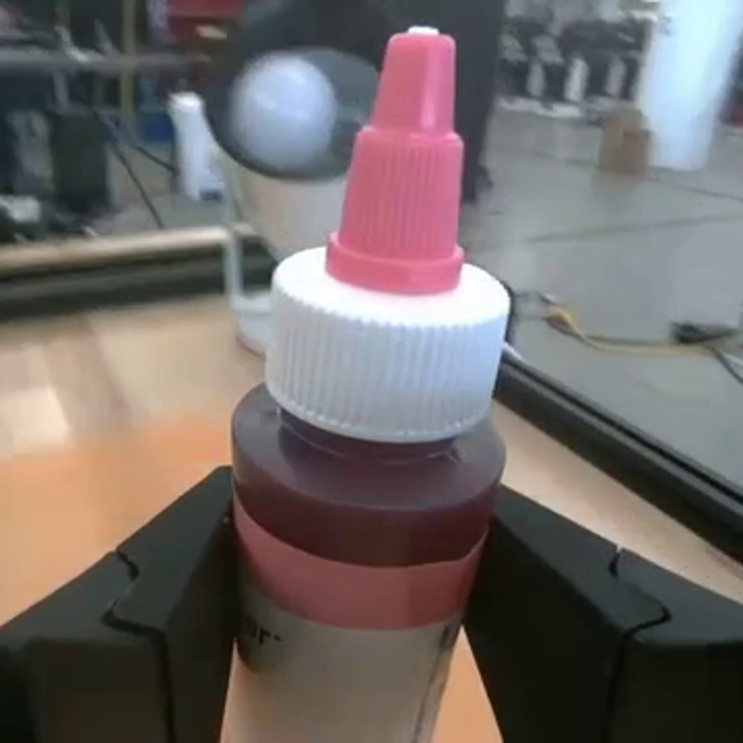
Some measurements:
Give me the range from the camera to the red food coloring bottle at [368, 486]. (in m) Return JSON. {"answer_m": 0.073}
Point the gripper at the red food coloring bottle at [368, 486]: going by the camera picture, up or down? Return JSON. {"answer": "up"}
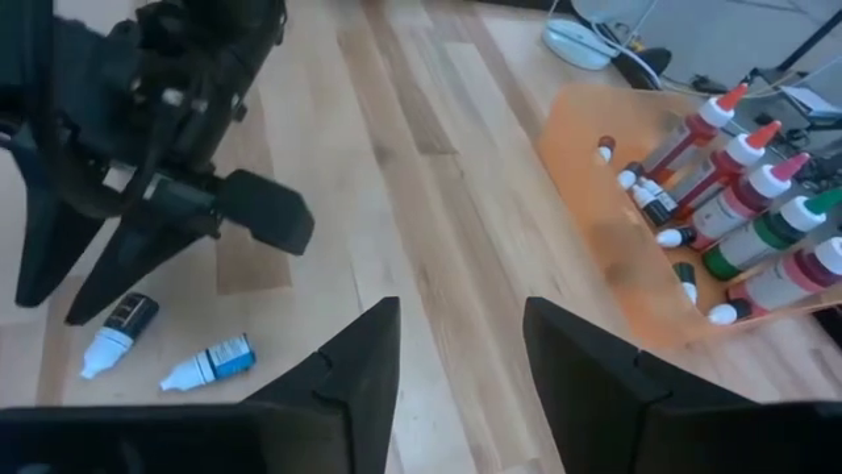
Give me the range from the camera to the dark label at [119, 324]. (in m) Return JSON. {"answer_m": 0.232}
Point the gripper at the blue label at [209, 365]: going by the camera picture, up or down? Return JSON. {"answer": "down"}
